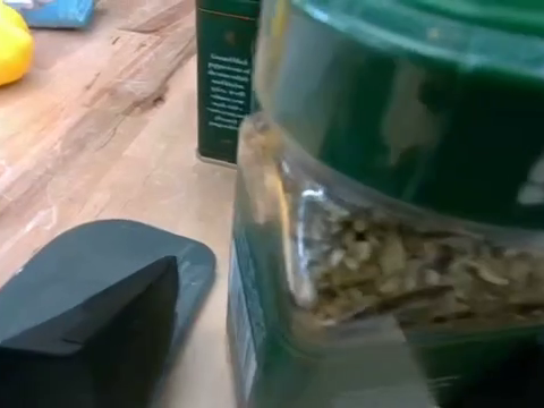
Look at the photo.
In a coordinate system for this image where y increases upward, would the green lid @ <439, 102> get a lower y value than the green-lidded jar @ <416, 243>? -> no
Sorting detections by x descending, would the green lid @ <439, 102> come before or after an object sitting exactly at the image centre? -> before
